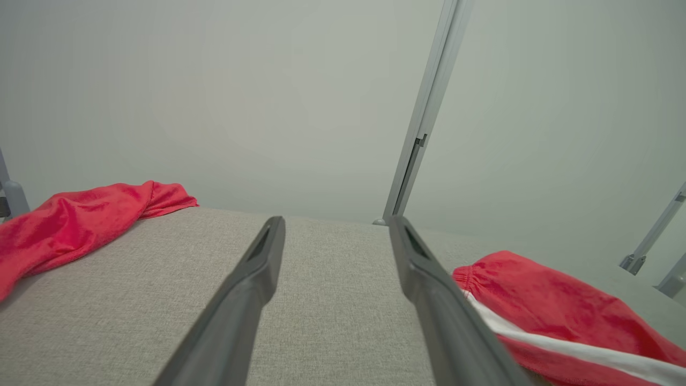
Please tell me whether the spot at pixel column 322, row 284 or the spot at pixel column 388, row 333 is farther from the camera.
spot at pixel column 322, row 284
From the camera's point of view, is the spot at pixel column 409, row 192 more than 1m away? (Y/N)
N
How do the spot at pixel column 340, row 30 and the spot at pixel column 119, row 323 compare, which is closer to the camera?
spot at pixel column 119, row 323
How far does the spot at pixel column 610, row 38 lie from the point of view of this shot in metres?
0.616
